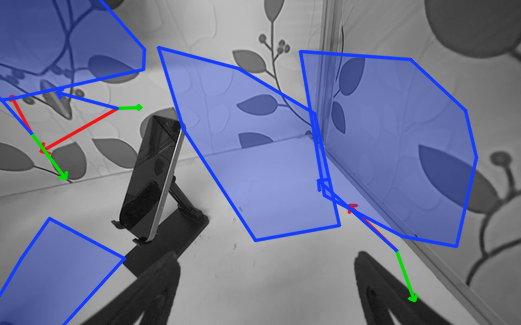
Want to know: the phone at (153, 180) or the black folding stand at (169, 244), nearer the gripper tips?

The phone

